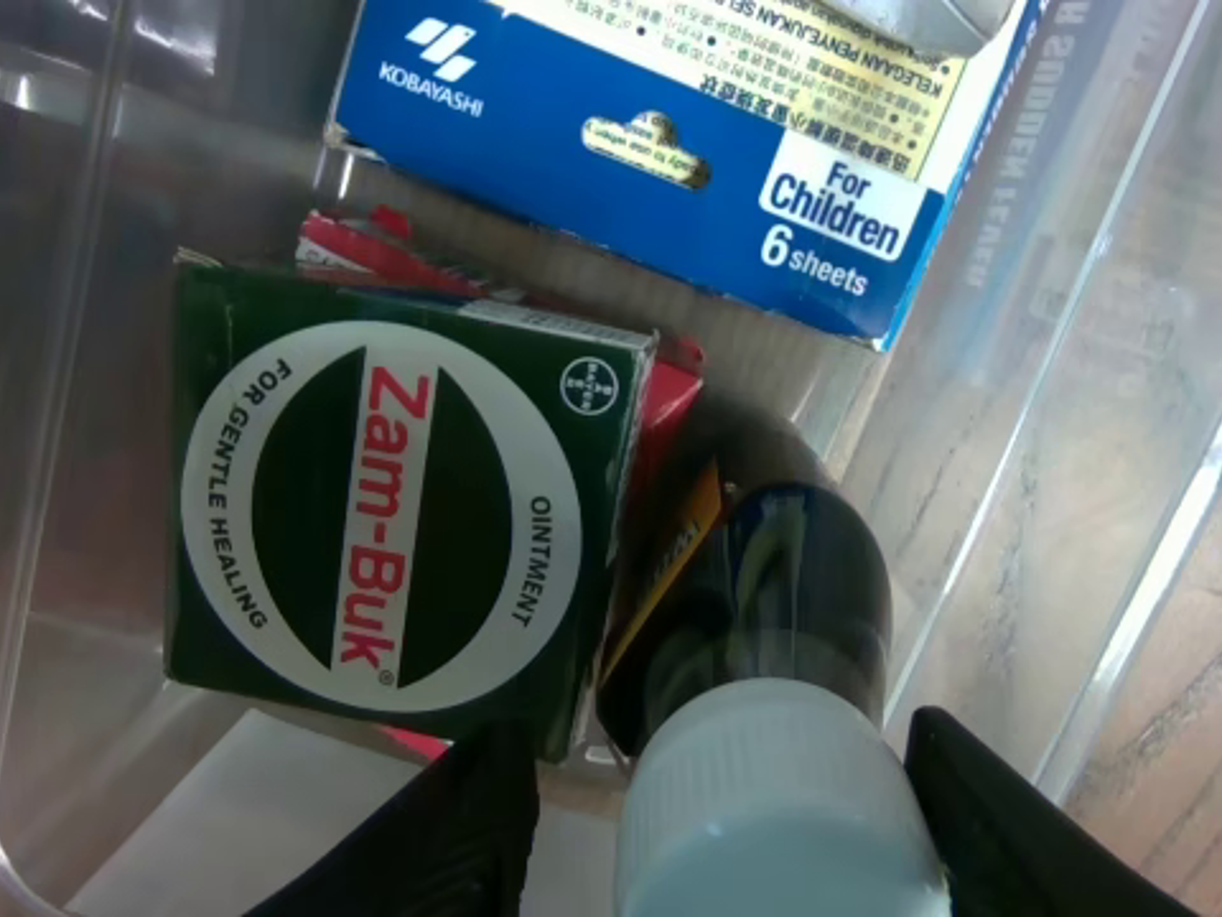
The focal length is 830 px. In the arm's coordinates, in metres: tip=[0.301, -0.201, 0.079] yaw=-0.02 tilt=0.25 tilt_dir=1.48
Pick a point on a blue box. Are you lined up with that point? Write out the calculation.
Blue box: at (724, 136)
Spot straight below the gripper: (688, 753)
Offset right in the picture ≈ 0.005 m
Offset up in the picture ≈ 0.077 m
Picture right, in the arm's axes = (cos(yaw), sin(yaw)) = (cos(-0.02), sin(-0.02)) = (1.000, -0.020)
Picture up, in the arm's axes = (-sin(yaw), cos(yaw)) = (0.020, 1.000)
Move = offset right × picture right + offset up × picture up = 0.005 × (1.000, -0.020) + 0.077 × (0.020, 1.000) = (0.007, 0.077) m
New position = tip + move = (0.301, -0.201) + (0.007, 0.077) = (0.308, -0.124) m
Distance to move = √(0.007² + 0.077²) = 0.077 m
Lined up (within 0.02 m)? 0.077 ≥ 0.02, so no
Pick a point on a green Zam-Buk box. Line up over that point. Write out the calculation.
Green Zam-Buk box: at (406, 431)
Spot straight below the gripper: (688, 753)
Offset right in the picture ≈ -0.038 m
Offset up in the picture ≈ 0.034 m
Picture right, in the arm's axes = (cos(yaw), sin(yaw)) = (cos(-0.02), sin(-0.02)) = (1.000, -0.020)
Picture up, in the arm's axes = (-sin(yaw), cos(yaw)) = (0.020, 1.000)
Move = offset right × picture right + offset up × picture up = -0.038 × (1.000, -0.020) + 0.034 × (0.020, 1.000) = (-0.037, 0.035) m
New position = tip + move = (0.301, -0.201) + (-0.037, 0.035) = (0.264, -0.166) m
Distance to move = √((-0.037)² + 0.035²) = 0.051 m
Lined up already (within 0.02 m)? 0.051 ≥ 0.02, so no
